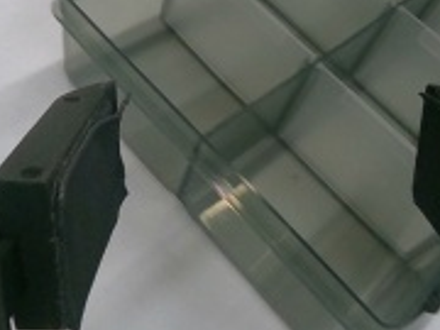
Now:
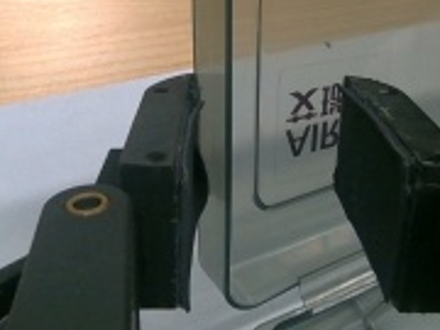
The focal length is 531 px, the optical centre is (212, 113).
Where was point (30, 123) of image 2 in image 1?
out of view
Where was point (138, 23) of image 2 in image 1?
out of view
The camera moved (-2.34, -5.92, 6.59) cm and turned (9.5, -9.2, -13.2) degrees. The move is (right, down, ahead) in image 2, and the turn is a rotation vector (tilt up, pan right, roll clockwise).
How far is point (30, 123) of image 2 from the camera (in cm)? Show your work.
Match in image 1: out of view, so can't triangulate
Depth by eye ≈ 16.7 cm
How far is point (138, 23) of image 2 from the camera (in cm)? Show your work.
Match in image 1: out of view, so can't triangulate
Depth by eye ≈ 24.0 cm
